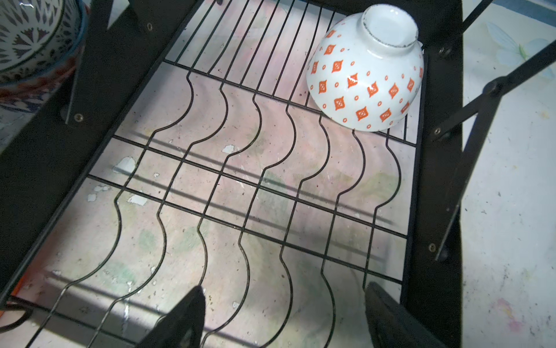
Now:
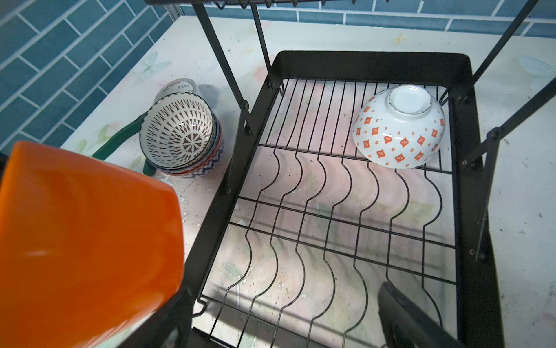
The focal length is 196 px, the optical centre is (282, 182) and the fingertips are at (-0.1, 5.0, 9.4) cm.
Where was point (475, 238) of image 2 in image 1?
[440, 229]
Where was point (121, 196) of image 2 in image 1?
out of view
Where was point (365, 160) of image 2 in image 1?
[317, 112]
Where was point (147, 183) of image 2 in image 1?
out of view
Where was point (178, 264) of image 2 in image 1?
out of view
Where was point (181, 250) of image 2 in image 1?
out of view
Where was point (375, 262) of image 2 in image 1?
[309, 252]
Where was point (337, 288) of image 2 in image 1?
[252, 286]
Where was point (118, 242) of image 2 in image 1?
out of view
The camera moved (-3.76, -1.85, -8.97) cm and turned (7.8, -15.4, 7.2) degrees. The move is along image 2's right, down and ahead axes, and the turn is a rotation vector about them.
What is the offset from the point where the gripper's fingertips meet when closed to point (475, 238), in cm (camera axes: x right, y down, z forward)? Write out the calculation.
In image 1: (440, 229)
Lens distortion: small
Without the rotation = (440, 229) rotated by (-7.8, 15.4, -7.2) degrees = (576, 248)
Parallax in x = 576 - 475 = 101 px
Pixels from centre = 576 - 282 = 294 px
Depth = (focal length * move right - pixels from centre * move ahead) / parallax = (196 * (-3.76) - 294 * (-8.97)) / 101 = (-736.96 - (-2637.18)) / 101 = 1900.22 / 101 = 18.8 cm
Right of the camera ~ 18.5 cm
Down from the camera ~ 5.0 cm
From the fingertips = (right, down, depth) - fingertips = (18.5, 5.0, 18.8) - (-0.1, 5.0, 9.4) = (18.6, 0.0, 9.4) cm
Between the fingers? no
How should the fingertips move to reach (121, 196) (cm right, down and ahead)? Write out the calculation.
In image 1: out of view, so can't triangulate
Depth by eye ~ 10.7 cm
Right of the camera = (x - centre x) * depth / focal length = (121 - 282) * 10.7 / 196 = -8.8 cm
Down from the camera = (y - centre y) * depth / focal length = (196 - 182) * 10.7 / 196 = 0.8 cm
From the fingertips = (right, down, depth) - fingertips = (-8.8, 0.8, 10.7) - (-0.1, 5.0, 9.4) = (-8.7, -4.2, 1.3) cm
Between the fingers? no
